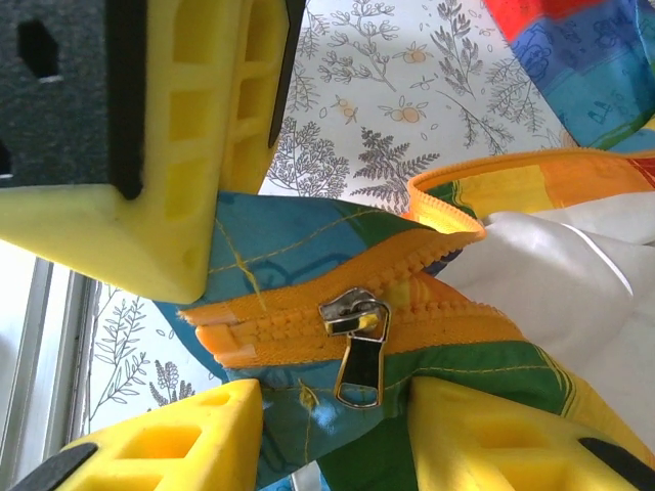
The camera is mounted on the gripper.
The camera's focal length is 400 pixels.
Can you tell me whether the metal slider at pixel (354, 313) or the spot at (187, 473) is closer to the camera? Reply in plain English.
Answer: It's the spot at (187, 473).
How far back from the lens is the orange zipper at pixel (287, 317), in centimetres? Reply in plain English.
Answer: I'd say 8.0cm.
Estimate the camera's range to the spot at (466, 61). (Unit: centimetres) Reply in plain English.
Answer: Roughly 30.3cm.
